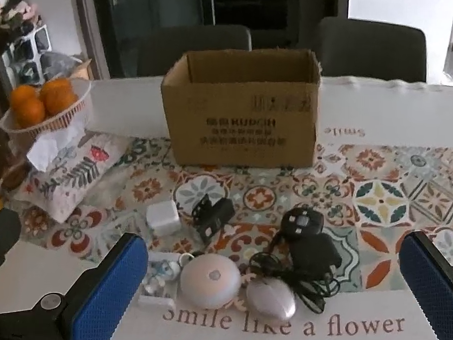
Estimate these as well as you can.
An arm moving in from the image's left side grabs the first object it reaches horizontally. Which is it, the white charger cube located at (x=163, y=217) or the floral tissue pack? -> the floral tissue pack
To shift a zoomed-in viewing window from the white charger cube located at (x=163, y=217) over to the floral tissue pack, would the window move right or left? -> left
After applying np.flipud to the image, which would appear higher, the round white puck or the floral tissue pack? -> the round white puck
